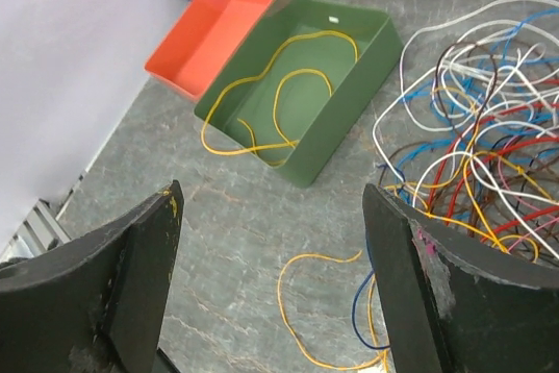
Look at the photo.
The axial distance from the jaws to the green tray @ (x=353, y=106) is 224 mm.
The TCP must translate sideways to align with the green tray, by 83 mm right.
